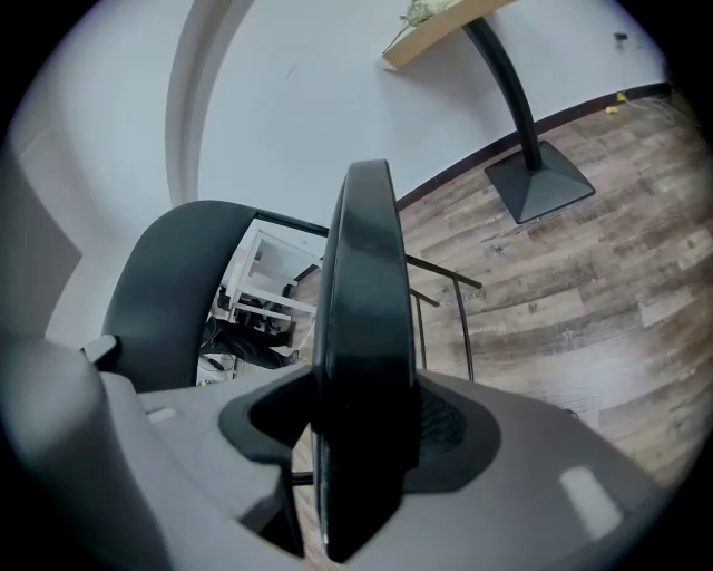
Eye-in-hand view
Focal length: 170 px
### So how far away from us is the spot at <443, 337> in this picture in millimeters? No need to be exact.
The range from the camera to the spot at <443, 337> is 646 millimeters.

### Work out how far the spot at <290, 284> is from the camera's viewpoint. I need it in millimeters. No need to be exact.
The z-distance from the camera to the spot at <290, 284> is 2461 millimeters.

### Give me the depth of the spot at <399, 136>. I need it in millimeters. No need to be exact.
As far as I can tell, the spot at <399, 136> is 665 millimeters from the camera.

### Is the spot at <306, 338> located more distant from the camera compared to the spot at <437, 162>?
yep

